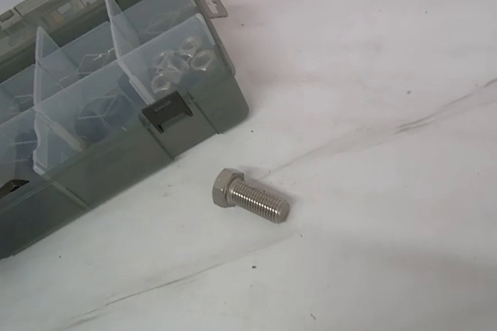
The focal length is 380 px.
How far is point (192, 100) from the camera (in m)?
0.27
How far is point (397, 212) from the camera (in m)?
0.23
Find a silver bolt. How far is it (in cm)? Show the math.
Position in the image: (233, 192)
Edge pixels: (214, 184), (289, 206)
Size in pixels = sqrt((289 - 214)^2 + (206 - 184)^2) = 78 px
True size ≈ 5.1 cm
Distance = focal length * true size / size in pixels = 380 * 5.1 / 78 = 24.8 cm
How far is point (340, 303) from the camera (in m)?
0.21
